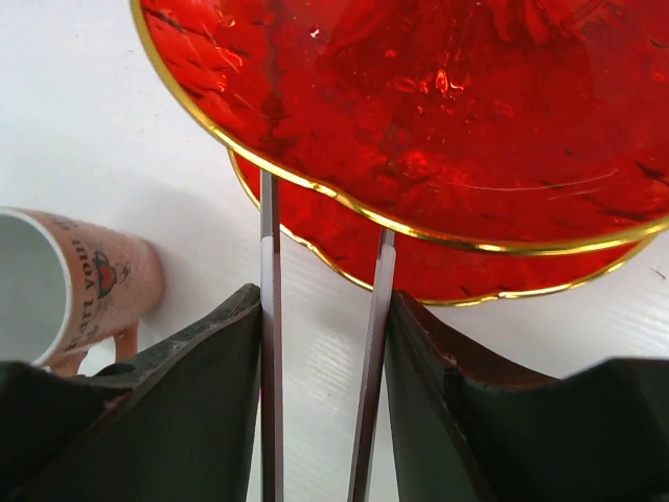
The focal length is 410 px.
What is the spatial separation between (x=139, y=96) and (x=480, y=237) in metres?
0.242

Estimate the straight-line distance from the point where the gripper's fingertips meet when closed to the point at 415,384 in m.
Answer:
0.062

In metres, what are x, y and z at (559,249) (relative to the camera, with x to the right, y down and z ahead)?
(0.045, 0.000, 0.080)

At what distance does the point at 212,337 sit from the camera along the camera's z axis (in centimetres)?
9.4

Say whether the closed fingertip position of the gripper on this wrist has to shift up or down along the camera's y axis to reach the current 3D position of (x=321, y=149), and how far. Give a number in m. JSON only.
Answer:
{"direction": "up", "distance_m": 0.041}

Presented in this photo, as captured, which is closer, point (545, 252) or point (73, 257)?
point (545, 252)

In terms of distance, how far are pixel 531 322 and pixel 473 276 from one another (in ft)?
0.164

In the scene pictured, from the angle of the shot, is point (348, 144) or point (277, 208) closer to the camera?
point (348, 144)

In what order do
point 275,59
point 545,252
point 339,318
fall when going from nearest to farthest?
point 545,252 → point 275,59 → point 339,318

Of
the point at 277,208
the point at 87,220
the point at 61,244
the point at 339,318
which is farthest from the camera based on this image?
the point at 87,220

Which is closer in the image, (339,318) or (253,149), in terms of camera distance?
(253,149)

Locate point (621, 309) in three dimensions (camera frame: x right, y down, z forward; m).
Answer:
(0.149, 0.031, 0.209)

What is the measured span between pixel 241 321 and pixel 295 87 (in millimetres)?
61

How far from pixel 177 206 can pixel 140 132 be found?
0.052 meters

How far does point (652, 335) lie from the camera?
0.677 feet

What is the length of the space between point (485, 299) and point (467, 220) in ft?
0.377

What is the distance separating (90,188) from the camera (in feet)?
0.837

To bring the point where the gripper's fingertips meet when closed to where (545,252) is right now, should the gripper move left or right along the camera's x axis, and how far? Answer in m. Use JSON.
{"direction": "right", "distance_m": 0.045}

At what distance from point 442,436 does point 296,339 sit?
168 millimetres

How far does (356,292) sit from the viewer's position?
0.229m

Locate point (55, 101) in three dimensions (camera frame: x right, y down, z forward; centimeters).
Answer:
(-17.7, -9.3, 26.0)

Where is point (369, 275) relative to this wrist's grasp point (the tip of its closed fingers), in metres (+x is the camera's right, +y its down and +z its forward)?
(0.020, -0.006, 0.046)

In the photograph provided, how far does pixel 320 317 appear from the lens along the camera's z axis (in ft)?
0.761

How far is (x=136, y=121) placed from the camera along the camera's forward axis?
0.251 metres

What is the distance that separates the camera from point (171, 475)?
0.066 metres

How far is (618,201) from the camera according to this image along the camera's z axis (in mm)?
83

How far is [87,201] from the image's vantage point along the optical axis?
0.255 metres
